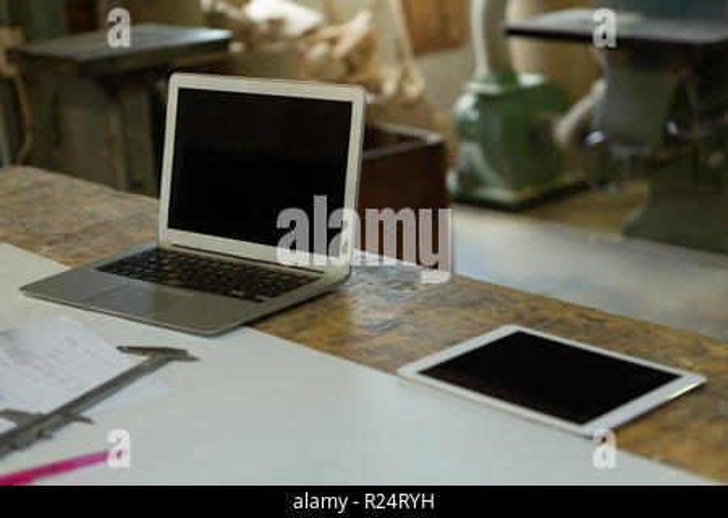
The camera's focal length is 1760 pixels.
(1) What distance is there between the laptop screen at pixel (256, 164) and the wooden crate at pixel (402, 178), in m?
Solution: ~1.402 meters.
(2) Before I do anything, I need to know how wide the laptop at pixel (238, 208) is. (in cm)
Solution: ~27.9 centimeters.
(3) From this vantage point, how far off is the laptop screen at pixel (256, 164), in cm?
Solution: ~209.9 centimeters.
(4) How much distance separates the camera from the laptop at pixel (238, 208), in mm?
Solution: ~2112 millimeters.
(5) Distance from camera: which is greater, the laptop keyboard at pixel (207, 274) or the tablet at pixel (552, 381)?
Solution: The laptop keyboard.
